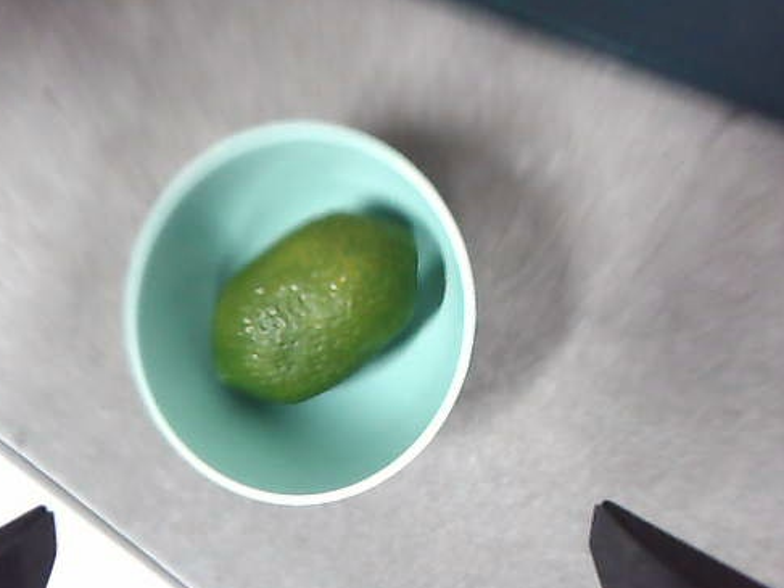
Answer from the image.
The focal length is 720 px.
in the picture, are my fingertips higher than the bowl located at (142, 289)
No
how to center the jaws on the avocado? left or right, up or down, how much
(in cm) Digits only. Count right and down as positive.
(-0.3, -0.1)
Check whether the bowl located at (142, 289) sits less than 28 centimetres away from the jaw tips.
Yes
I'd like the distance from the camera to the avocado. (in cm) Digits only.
23.8
